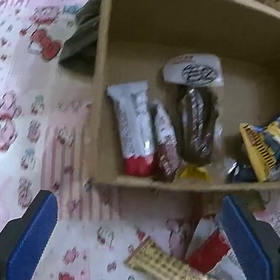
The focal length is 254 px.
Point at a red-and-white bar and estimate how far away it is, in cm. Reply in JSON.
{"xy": [133, 127], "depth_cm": 26.0}
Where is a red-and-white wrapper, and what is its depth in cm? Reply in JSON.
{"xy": [208, 249], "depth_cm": 20.6}
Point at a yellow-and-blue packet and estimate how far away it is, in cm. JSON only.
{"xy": [268, 149], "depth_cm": 26.5}
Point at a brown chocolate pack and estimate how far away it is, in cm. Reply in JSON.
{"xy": [196, 119], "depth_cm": 27.4}
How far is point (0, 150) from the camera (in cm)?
23.5
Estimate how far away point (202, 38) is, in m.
0.293
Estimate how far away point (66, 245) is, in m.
0.212
